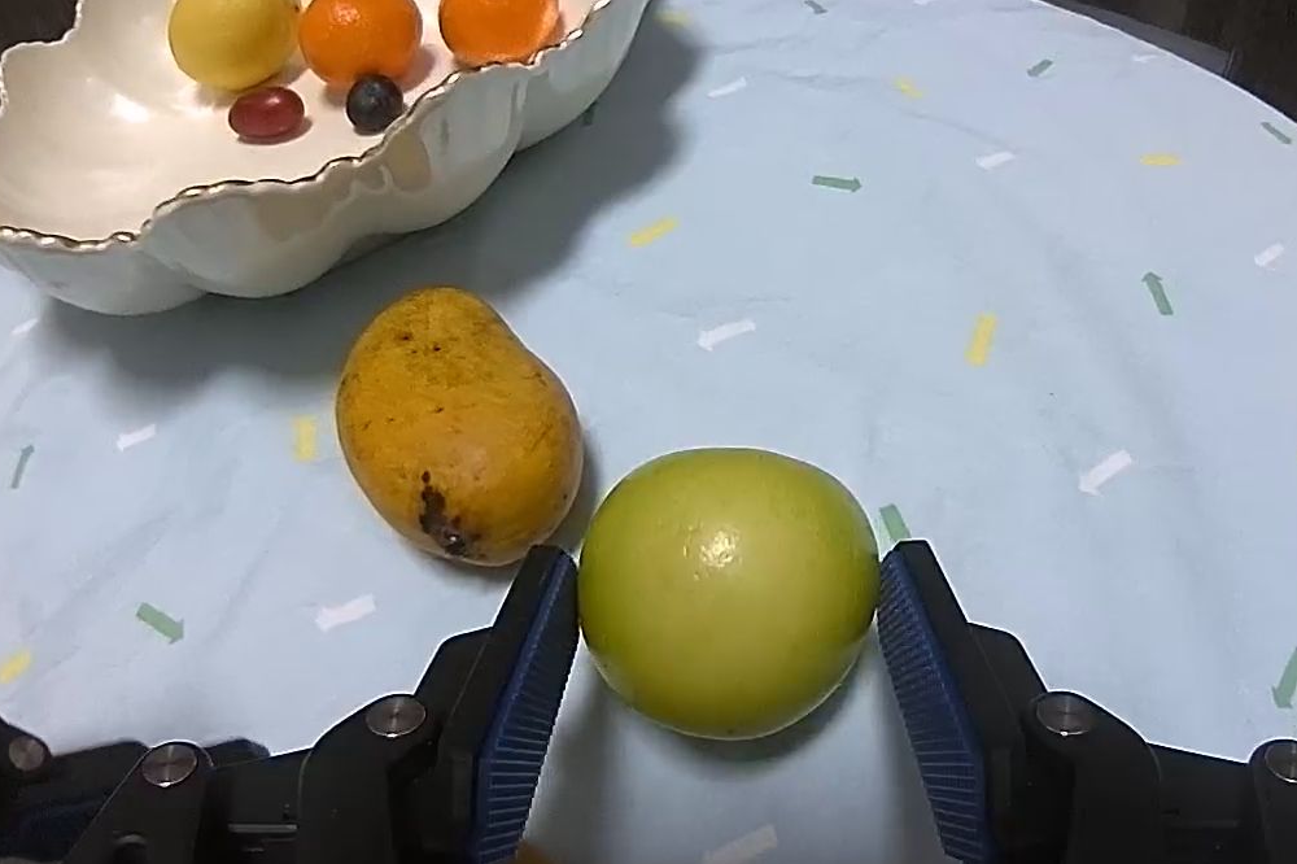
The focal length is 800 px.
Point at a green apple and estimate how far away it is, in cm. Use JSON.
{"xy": [725, 568], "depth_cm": 10.5}
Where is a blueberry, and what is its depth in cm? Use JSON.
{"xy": [372, 100], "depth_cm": 24.6}
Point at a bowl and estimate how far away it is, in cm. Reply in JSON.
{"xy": [113, 182], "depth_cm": 24.1}
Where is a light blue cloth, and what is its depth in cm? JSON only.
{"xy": [963, 340], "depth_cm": 19.4}
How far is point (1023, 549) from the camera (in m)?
0.155
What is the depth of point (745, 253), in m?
0.216
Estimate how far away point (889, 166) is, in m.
0.239
